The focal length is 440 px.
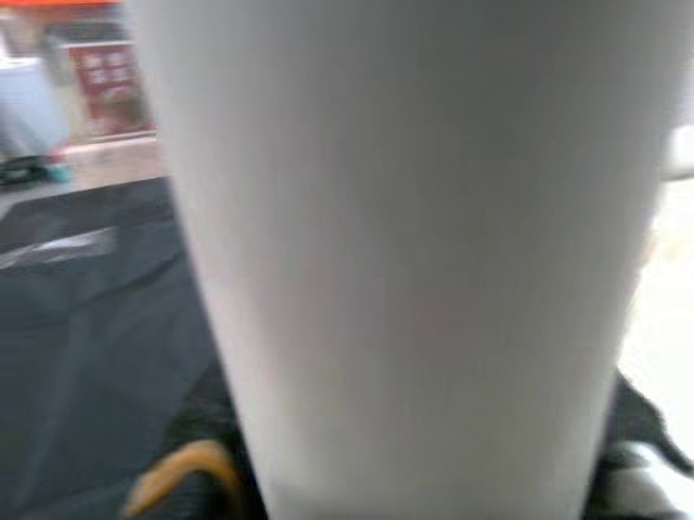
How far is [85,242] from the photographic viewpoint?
0.50 metres

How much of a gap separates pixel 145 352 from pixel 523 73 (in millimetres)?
340

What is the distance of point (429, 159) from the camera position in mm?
39

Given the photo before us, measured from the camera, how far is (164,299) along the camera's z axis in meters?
0.38

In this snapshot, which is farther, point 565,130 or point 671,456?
point 671,456

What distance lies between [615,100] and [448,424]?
3.8cm

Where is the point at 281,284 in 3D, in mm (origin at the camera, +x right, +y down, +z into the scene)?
(-7, 3, 47)

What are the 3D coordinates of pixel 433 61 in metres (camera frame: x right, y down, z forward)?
(0.007, -0.016, 0.036)

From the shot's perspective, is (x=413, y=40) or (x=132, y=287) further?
(x=132, y=287)

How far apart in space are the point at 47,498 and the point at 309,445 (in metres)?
0.25

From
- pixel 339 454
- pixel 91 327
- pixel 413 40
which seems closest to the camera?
pixel 413 40

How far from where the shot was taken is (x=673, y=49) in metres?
0.04

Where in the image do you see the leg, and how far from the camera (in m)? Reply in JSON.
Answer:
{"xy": [411, 260], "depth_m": 0.043}

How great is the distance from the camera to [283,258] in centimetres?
4.5

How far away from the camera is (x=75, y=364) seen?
1.040 feet

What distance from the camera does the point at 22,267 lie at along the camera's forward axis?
1.500 feet

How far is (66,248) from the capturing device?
0.49 metres
